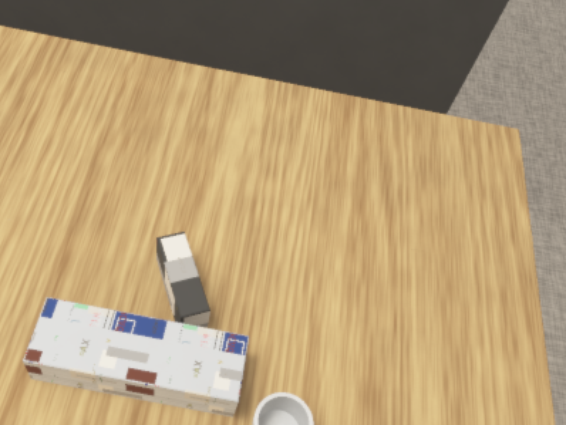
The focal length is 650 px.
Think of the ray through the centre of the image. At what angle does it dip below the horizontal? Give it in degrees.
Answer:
55°
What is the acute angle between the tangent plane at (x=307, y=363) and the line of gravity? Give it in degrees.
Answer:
90°
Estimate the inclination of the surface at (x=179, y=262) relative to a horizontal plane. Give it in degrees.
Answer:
0°
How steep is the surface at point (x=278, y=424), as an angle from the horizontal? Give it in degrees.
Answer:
0°
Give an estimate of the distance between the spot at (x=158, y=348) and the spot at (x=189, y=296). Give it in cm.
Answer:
4 cm
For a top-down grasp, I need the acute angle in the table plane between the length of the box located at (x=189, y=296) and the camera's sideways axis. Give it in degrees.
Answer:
69°
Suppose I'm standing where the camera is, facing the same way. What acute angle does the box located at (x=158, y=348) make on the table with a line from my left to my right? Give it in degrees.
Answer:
7°
